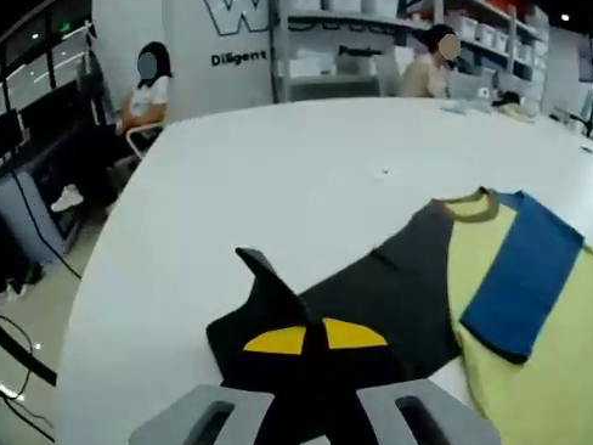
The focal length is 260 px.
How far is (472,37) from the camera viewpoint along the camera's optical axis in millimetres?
1794

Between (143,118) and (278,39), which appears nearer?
(143,118)

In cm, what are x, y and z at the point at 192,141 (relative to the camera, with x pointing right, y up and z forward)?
(-27.0, 20.3, 60.5)

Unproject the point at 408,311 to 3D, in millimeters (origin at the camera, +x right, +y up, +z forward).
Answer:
(98, -81, 205)

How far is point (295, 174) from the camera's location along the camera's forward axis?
0.42 m

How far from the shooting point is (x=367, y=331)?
0.09m

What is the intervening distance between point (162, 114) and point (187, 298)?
1588 millimetres

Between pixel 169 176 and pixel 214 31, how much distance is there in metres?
2.17

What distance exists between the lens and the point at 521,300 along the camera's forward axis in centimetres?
18.4

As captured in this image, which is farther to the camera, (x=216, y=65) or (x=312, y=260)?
(x=216, y=65)

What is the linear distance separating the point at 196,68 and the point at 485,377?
2604 mm

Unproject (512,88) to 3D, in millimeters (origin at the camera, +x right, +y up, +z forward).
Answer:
(2754, 1678, 2092)

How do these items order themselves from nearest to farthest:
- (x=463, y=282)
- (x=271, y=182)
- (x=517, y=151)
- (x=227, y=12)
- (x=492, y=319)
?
(x=492, y=319)
(x=463, y=282)
(x=271, y=182)
(x=517, y=151)
(x=227, y=12)

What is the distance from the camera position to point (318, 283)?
0.805 ft

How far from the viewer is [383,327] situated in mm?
196

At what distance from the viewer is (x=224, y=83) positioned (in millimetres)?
2106

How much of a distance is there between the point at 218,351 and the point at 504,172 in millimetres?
587

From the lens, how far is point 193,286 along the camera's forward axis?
0.25m

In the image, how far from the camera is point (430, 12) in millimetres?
1685

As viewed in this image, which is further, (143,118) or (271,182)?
(143,118)

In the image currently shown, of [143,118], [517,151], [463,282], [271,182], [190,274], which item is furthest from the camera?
[143,118]

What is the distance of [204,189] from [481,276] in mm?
412

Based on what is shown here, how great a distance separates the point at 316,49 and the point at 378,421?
2.72 m
